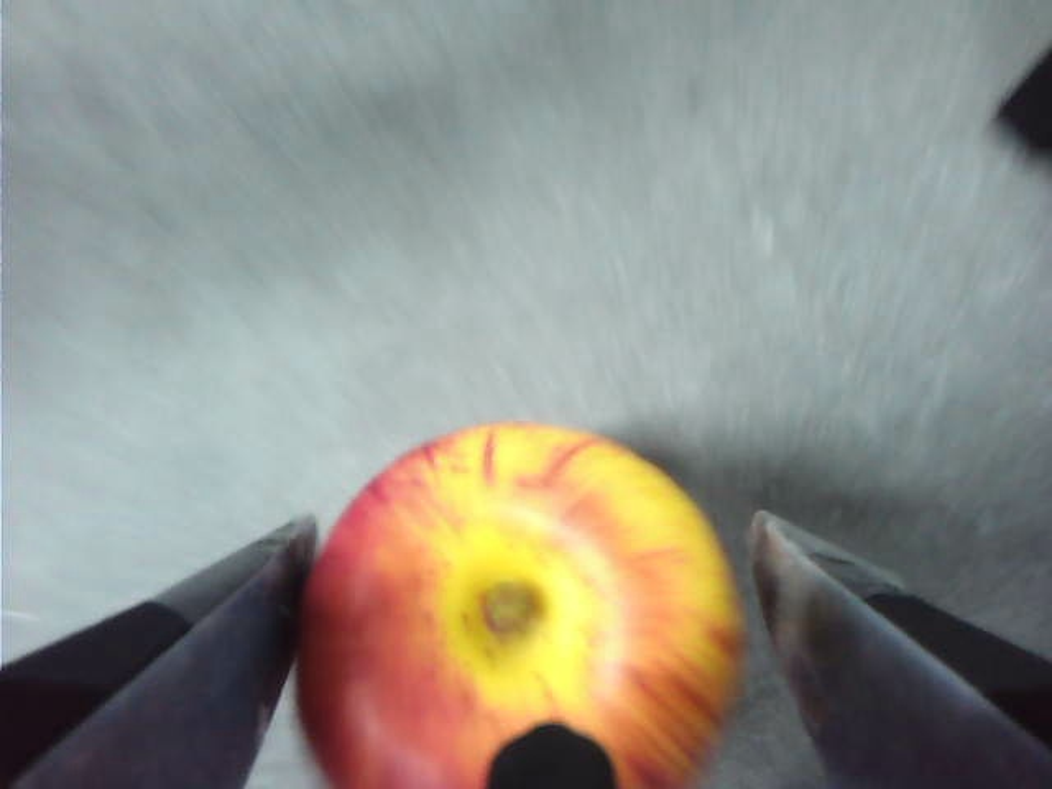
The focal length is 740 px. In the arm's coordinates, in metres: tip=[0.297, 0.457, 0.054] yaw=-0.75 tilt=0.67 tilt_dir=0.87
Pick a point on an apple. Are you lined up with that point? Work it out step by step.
Apple: pixel (518, 632)
Where the gripper would land, going straight down: (538, 535)
Error right in the image: about -0.002 m
Error up in the image: about -0.015 m
Image right, in the arm's axes = (cos(yaw), sin(yaw)) = (cos(-0.75), sin(-0.75)) = (0.732, -0.682)
Image up, in the arm's axes = (-sin(yaw), cos(yaw)) = (0.682, 0.732)
Move = error right * image right + error up * image up = -0.002 * (0.732, -0.682) + (-0.015) * (0.682, 0.732) = (-0.012, -0.010) m
Target = tip + move = (0.297, 0.457) + (-0.012, -0.010) = (0.285, 0.447) m
Length of the move = sqrt((-0.012)^2 + (-0.010)^2) = 0.016 m
Lined up (within 0.02 m)? 0.016 < 0.02, so yes
